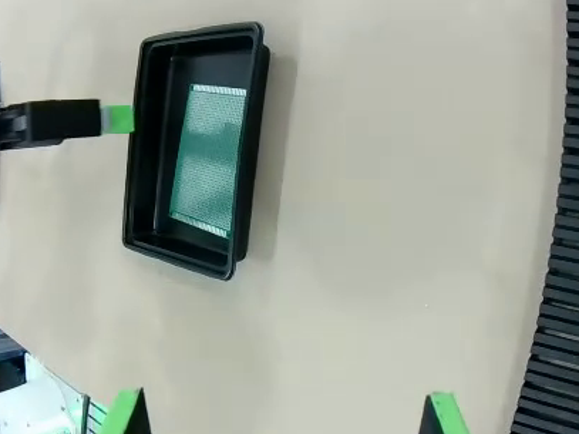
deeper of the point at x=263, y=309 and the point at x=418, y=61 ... point at x=263, y=309
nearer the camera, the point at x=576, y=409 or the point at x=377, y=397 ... point at x=576, y=409
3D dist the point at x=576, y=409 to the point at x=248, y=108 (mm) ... 285
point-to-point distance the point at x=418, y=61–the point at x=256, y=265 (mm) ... 193
